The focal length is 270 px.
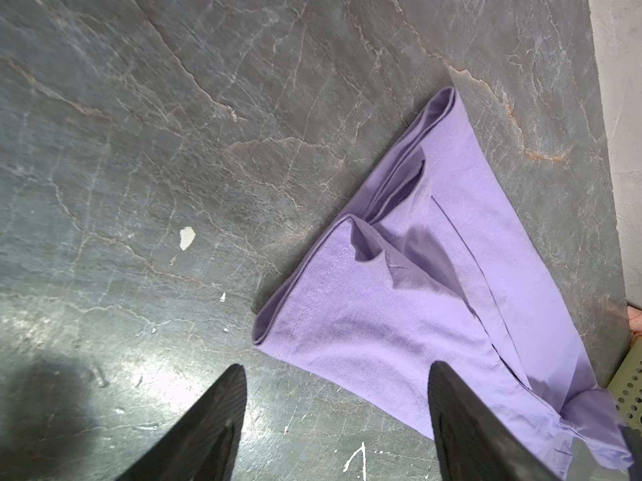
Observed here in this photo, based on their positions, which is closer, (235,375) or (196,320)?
(235,375)

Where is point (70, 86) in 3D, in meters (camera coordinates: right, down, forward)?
(-0.091, -0.052, 0.102)

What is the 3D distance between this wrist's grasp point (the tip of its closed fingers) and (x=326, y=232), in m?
0.078

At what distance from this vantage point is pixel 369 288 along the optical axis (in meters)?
0.177

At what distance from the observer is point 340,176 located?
153mm

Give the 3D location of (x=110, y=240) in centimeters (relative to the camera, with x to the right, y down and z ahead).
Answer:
(-8.8, 0.0, 11.9)

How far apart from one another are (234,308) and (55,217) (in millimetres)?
79

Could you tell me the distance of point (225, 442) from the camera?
0.086 m

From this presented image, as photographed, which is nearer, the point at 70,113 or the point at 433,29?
the point at 70,113

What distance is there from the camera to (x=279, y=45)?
12.4 centimetres

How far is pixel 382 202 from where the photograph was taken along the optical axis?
0.522 feet

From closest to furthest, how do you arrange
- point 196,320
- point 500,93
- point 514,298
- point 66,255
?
point 66,255 < point 196,320 < point 500,93 < point 514,298

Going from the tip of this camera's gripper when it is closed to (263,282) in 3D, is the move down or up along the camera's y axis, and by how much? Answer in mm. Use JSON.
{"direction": "up", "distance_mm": 26}

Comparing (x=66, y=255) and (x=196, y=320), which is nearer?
(x=66, y=255)

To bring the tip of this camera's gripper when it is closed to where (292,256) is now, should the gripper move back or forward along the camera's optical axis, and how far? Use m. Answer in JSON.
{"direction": "forward", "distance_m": 0.058}

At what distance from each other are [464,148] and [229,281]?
0.167 m

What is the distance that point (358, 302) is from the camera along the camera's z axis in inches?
6.94

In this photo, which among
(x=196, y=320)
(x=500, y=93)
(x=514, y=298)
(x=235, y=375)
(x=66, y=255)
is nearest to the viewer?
(x=235, y=375)

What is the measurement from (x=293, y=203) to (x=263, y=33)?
0.074 meters

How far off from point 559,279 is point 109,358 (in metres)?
0.402

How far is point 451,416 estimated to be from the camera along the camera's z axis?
0.078 metres

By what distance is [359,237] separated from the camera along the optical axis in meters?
0.152

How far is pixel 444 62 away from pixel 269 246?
150 mm

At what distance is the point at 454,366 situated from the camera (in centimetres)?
24.1

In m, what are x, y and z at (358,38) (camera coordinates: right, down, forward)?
(0.020, -0.099, 0.136)

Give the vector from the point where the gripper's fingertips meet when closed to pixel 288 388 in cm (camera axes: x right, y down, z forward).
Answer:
(-2.5, 4.0, 7.9)

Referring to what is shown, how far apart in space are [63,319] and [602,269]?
53.0 cm
